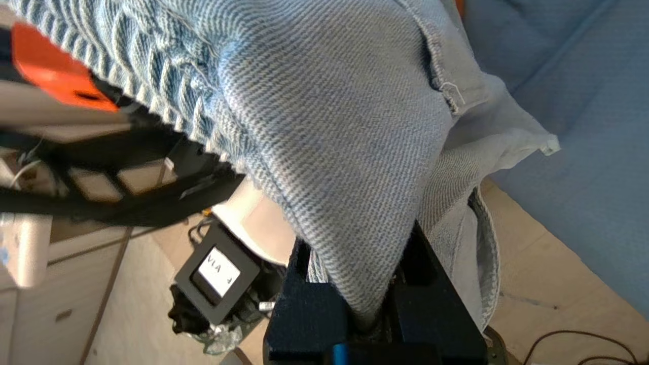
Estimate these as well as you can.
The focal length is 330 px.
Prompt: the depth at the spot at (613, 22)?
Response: 36.3 centimeters

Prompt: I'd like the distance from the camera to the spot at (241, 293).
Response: 52.8 centimeters

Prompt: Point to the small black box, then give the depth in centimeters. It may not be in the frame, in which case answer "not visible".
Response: (215, 287), 54.5 centimeters

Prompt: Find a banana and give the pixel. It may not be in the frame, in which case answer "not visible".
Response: not visible

